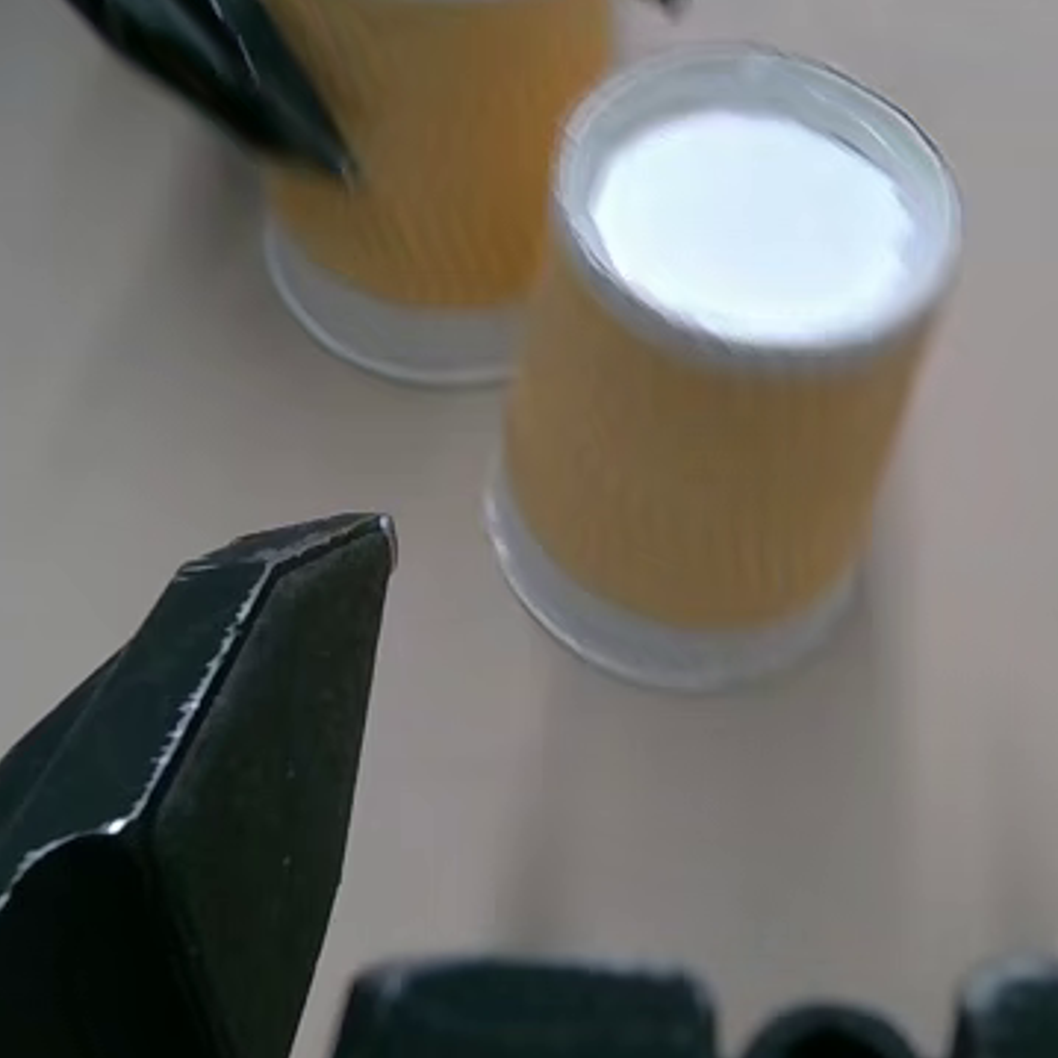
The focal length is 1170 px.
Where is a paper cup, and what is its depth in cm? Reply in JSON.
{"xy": [752, 260], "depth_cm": 15.4}
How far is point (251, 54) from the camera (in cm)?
17.3
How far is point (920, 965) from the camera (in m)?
0.195
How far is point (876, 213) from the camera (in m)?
0.161
